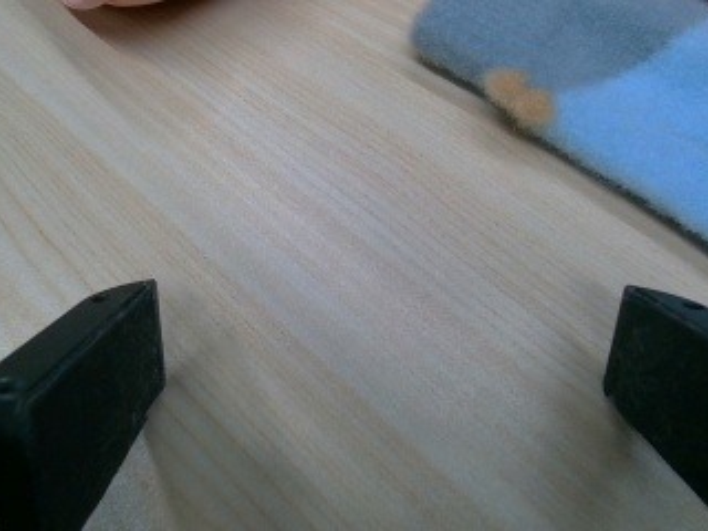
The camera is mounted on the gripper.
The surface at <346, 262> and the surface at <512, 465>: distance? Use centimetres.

5

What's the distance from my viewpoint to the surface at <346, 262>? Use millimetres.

111

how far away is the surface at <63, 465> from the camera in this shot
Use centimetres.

6

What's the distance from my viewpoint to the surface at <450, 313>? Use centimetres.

11

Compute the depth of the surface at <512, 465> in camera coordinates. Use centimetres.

9

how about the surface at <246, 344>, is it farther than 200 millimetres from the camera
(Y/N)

N

